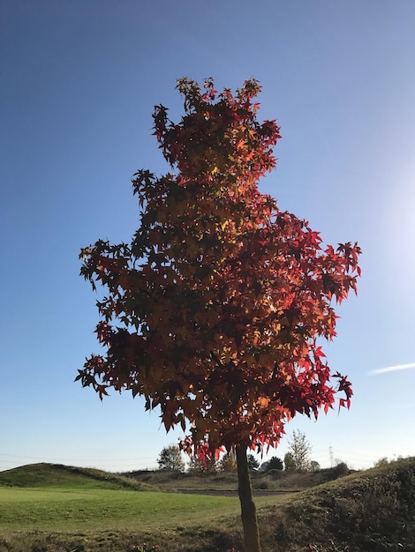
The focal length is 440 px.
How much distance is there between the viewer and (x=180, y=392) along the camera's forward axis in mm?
5426

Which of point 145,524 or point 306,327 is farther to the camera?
point 145,524

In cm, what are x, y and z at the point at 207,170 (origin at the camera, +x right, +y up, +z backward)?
(1, 161, -663)

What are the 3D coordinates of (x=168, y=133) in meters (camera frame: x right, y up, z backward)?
(-0.61, 2.22, -6.77)

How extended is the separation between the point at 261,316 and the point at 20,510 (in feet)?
55.1

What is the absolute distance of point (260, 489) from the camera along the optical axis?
30.6 metres

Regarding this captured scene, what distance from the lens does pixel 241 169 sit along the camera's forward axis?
6914mm

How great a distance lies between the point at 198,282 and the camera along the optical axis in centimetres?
589

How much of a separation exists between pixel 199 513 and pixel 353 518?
7.42m

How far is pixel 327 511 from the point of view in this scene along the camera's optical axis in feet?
36.8

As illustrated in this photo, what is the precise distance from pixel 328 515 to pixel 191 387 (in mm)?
7823

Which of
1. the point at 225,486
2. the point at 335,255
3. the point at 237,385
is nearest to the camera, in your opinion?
the point at 237,385

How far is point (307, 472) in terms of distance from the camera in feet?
129

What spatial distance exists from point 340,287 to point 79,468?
150 feet

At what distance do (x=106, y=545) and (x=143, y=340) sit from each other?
287 inches

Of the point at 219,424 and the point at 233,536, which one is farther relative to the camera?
the point at 233,536

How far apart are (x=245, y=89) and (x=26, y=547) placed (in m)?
11.0

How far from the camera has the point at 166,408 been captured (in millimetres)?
5223

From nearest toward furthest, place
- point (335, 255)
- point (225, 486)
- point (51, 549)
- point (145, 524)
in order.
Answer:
point (335, 255), point (51, 549), point (145, 524), point (225, 486)

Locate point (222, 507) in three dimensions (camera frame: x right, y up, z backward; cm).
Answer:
(64, -957, -1797)

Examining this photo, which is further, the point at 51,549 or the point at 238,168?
the point at 51,549

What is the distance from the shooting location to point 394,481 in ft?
41.2

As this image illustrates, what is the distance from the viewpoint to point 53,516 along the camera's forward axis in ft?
53.6
